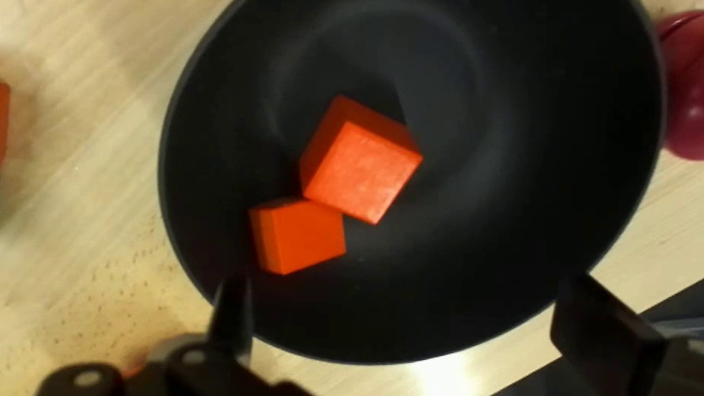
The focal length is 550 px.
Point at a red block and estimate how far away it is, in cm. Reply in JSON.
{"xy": [362, 157], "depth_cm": 20.7}
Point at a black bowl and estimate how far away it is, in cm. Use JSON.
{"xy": [516, 80], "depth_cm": 21.5}
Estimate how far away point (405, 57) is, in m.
0.220
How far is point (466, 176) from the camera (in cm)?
25.0
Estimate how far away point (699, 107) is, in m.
0.197
